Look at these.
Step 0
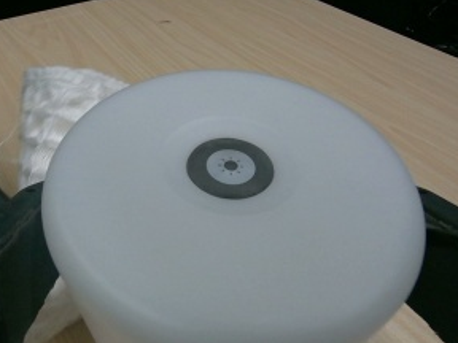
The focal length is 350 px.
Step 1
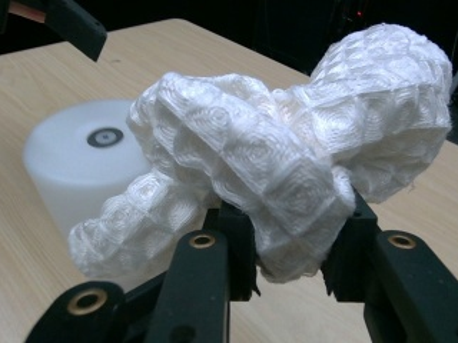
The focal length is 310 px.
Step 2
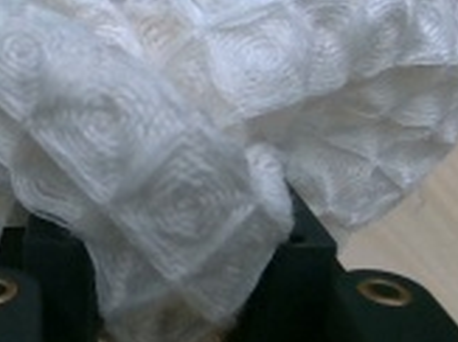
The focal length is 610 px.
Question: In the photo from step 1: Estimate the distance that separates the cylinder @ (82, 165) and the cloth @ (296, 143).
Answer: 12.8 centimeters

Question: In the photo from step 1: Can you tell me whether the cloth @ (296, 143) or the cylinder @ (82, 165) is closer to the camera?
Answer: the cloth

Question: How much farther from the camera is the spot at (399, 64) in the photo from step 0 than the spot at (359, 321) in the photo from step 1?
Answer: 15.1 centimeters

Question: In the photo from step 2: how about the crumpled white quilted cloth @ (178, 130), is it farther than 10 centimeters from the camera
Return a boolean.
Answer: false

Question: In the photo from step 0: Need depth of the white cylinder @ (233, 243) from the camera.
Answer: 6.1 centimeters

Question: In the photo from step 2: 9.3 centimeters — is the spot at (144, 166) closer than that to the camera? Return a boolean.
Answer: true

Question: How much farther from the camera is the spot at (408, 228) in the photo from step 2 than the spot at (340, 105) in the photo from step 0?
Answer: 12.3 centimeters

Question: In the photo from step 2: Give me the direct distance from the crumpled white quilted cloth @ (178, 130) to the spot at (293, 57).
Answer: 2.0 centimeters

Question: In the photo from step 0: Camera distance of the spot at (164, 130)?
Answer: 7.8 centimeters

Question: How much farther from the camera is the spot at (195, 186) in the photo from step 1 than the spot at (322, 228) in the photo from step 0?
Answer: 2.4 centimeters

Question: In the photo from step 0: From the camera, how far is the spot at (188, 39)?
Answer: 37.9 centimeters

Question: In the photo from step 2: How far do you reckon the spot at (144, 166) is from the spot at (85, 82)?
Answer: 1.2 centimeters

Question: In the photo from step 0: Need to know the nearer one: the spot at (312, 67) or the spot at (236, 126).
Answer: the spot at (236, 126)

